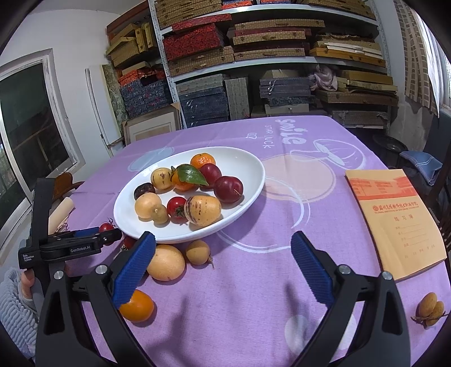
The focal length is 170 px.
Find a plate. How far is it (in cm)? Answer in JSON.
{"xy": [248, 166], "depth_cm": 30.2}
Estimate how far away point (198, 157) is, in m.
0.313
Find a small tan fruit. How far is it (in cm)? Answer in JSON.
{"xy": [198, 252], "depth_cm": 18.1}
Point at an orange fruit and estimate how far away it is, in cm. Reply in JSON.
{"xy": [137, 306], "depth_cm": 12.4}
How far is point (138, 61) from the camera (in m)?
1.326
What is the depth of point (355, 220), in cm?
18.3
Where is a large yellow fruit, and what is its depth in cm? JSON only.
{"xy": [166, 262], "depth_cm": 16.8}
